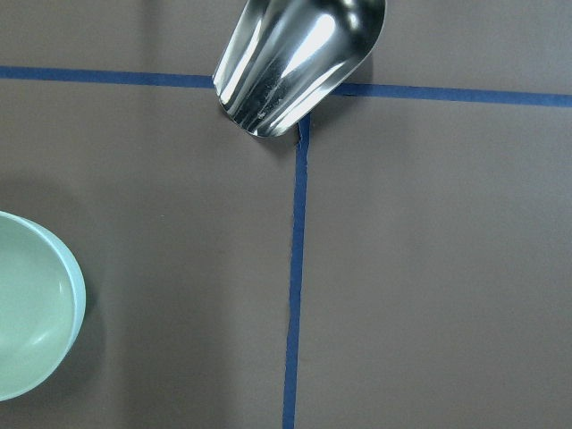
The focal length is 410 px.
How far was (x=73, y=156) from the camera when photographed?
13.51 inches

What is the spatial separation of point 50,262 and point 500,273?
0.38 m

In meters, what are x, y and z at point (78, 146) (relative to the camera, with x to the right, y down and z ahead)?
(-0.173, -0.056, 0.343)

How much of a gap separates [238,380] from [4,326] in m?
0.20

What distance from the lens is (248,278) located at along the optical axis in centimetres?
34.9

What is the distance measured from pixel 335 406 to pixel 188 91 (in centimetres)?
29.5

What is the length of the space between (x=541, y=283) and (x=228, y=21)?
0.35 metres

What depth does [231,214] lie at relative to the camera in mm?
347

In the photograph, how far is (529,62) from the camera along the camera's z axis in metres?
0.35

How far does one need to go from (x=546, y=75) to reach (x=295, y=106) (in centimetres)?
21.7

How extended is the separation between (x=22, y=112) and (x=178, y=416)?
28.7 cm

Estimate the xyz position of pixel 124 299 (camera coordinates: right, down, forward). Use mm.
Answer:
(-137, 73, 349)

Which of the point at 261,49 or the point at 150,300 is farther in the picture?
the point at 150,300

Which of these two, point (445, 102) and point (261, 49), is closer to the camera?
point (261, 49)

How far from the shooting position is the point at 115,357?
0.35 meters

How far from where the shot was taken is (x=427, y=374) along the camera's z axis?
35.5 centimetres

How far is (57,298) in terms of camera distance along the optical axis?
0.34 metres

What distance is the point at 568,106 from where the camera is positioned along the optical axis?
1.144ft

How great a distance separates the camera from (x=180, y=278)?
34.8cm

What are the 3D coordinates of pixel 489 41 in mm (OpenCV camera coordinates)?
(171, -144, 346)
